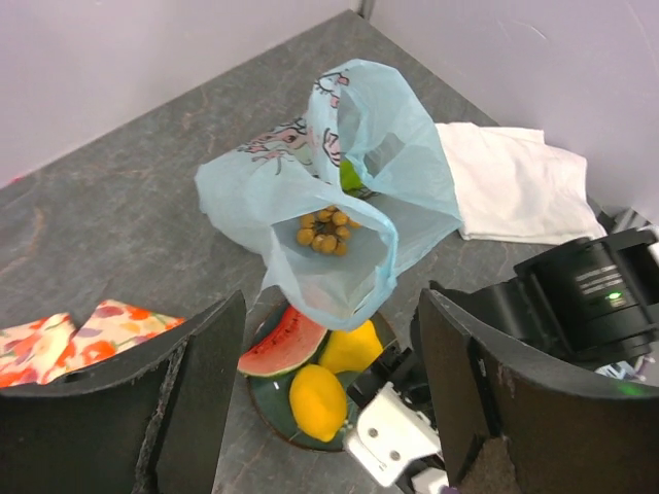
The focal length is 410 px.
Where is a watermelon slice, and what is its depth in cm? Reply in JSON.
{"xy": [296, 339], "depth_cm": 51.8}
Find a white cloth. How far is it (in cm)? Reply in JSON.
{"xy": [520, 185], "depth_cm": 74.9}
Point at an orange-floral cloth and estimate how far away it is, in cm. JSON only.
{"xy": [117, 326], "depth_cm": 49.5}
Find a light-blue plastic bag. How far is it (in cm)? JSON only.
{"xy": [367, 118], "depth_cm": 55.8}
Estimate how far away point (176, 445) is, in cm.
8.7
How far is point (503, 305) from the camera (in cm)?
24.3
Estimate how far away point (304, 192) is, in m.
0.429
